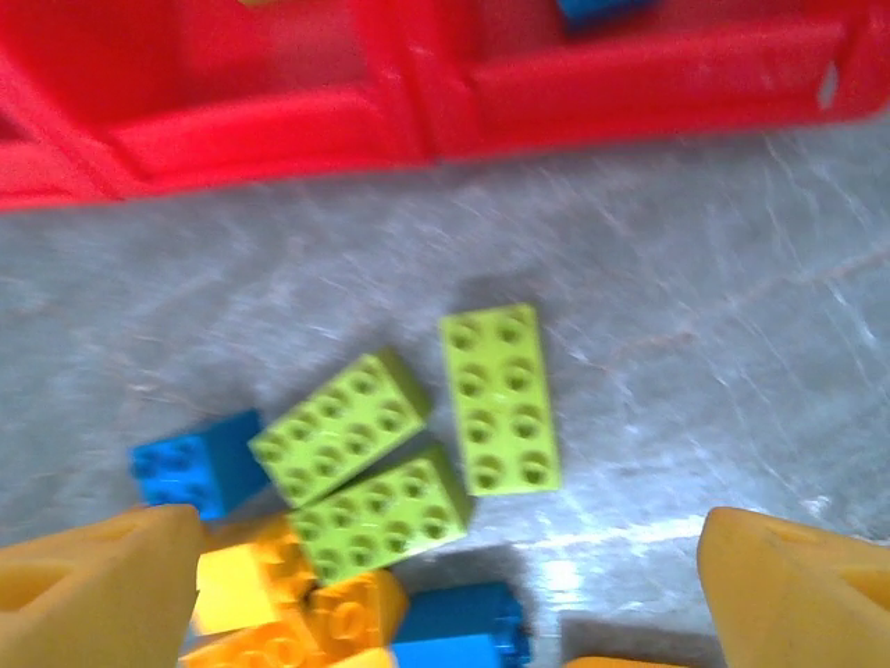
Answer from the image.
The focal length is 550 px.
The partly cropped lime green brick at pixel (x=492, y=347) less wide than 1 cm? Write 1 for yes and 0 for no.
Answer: 0
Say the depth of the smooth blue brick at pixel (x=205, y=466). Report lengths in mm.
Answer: About 193 mm from the camera.
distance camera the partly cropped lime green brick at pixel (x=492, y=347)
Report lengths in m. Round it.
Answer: Somewhere near 0.18 m.
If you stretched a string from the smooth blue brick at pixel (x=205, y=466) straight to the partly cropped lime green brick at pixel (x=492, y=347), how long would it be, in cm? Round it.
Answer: I'd say 11 cm.
